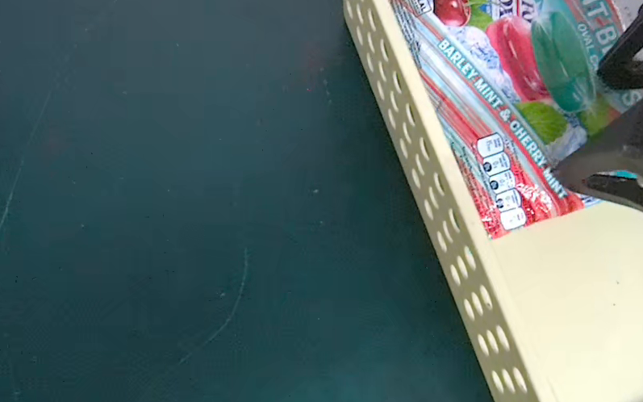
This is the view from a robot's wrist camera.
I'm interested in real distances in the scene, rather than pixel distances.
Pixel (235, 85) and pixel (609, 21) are 19.4 centimeters apart.
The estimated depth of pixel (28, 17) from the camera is 29.8 centimeters.
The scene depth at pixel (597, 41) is 26.5 centimeters.
